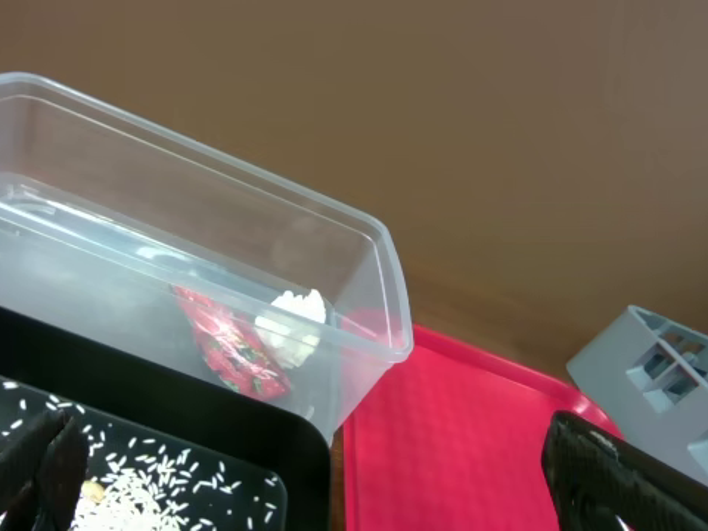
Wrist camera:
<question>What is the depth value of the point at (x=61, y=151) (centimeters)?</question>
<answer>37 centimeters</answer>
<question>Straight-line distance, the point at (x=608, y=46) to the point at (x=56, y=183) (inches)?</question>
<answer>23 inches</answer>
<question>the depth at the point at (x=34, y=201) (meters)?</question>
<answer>0.38 meters</answer>
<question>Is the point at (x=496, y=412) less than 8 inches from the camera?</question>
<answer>nope</answer>
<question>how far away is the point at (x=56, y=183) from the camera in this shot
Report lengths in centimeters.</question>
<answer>39 centimeters</answer>
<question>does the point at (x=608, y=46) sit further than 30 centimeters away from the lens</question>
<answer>yep</answer>
